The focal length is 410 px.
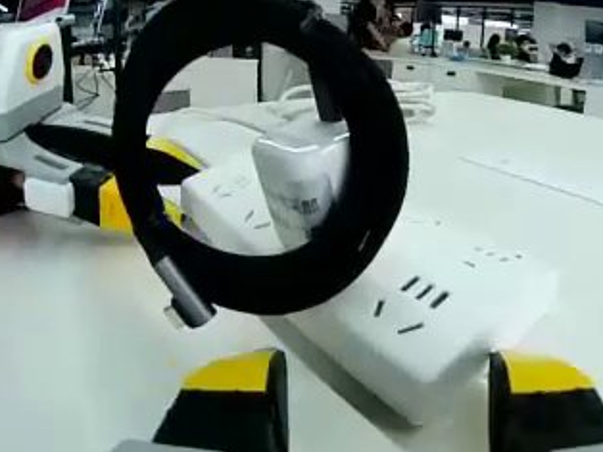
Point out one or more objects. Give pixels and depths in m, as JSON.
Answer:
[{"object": "power strip", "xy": [388, 299], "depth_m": 0.137}]

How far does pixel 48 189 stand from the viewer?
7.68 inches

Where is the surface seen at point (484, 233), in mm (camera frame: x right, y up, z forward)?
(113, -6, 234)

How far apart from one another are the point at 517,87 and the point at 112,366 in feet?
9.793

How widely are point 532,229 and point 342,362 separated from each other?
0.175 metres

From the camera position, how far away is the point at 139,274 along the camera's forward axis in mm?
213

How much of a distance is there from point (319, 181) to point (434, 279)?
0.054 metres

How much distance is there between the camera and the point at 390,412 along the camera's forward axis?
0.127 metres

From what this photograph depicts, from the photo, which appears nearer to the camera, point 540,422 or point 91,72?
point 540,422

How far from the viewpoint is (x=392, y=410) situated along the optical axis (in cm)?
12.8

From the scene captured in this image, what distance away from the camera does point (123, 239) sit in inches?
9.79

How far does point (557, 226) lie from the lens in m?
0.237

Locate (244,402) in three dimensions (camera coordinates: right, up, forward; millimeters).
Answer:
(-15, -41, 89)

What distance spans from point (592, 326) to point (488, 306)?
7.3 cm

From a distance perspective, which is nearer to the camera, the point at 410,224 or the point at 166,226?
the point at 166,226

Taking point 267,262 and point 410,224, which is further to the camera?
point 410,224

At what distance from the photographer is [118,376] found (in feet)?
0.478

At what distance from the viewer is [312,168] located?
13.1 cm
